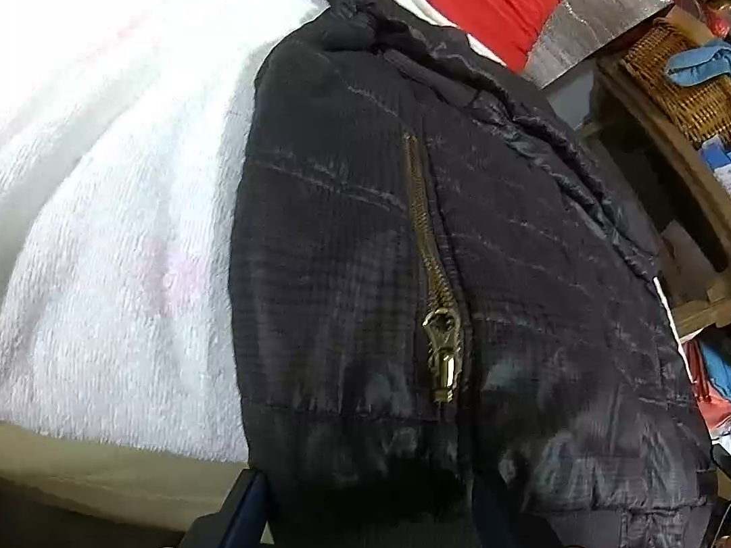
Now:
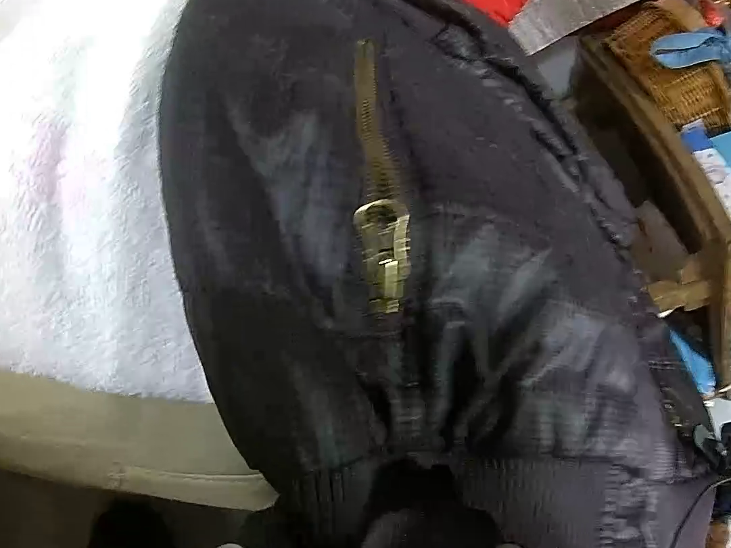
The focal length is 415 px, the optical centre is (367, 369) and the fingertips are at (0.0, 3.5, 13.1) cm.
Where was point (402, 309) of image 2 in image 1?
[456, 399]
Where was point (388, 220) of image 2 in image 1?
[447, 325]
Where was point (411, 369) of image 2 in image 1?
[465, 448]
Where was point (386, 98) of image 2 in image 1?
[433, 199]
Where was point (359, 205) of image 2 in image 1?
[426, 305]
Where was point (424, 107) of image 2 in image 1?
[465, 199]
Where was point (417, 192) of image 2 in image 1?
[465, 301]
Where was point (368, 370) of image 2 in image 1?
[432, 449]
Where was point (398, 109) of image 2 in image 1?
[444, 214]
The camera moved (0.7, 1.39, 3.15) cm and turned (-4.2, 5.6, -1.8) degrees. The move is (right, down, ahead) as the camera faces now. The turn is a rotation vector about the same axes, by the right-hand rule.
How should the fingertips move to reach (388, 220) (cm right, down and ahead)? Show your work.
In image 1: (447, 325)
Lens distortion: too large to triangulate
Depth by eye ≈ 11.7 cm
Right of the camera ≈ 0.6 cm
Down from the camera ≈ -4.4 cm
From the fingertips = (right, down, depth) − fingertips = (0.6, -4.4, 11.7) − (0.0, 3.5, 13.1) = (0.6, -7.9, -1.4) cm
Would the fingertips close on that exact spot? no
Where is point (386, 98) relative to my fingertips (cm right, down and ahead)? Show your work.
In image 1: (433, 199)
Lens distortion: too large to triangulate
Depth by eye ≈ 13.1 cm
Right of the camera ≈ 0.7 cm
Down from the camera ≈ -10.2 cm
From the fingertips = (right, down, depth) − fingertips = (0.7, -10.2, 13.1) − (0.0, 3.5, 13.1) = (0.7, -13.7, 0.0) cm
Would the fingertips close on that exact spot? no
